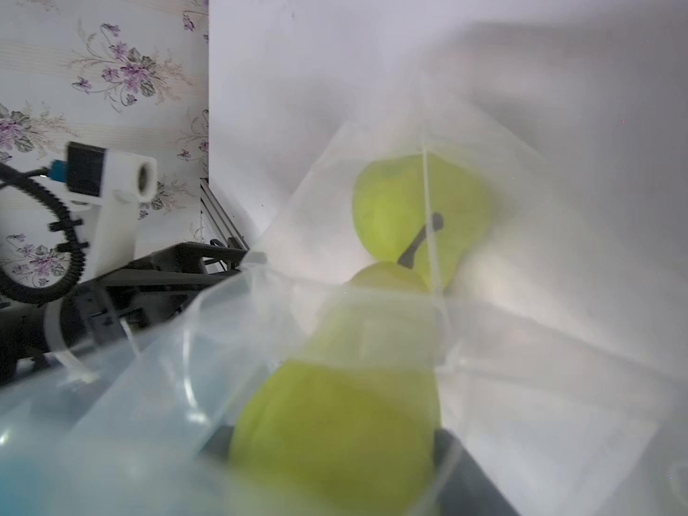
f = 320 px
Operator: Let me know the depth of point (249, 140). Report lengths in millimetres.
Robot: Around 441 millimetres
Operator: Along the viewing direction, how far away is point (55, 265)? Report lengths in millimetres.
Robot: Around 599 millimetres
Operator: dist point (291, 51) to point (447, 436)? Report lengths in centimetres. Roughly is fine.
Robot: Around 35 centimetres
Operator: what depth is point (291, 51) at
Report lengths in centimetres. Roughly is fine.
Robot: Around 32 centimetres
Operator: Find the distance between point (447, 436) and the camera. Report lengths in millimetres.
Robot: Around 86 millimetres
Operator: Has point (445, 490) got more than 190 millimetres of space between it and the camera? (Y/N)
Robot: N
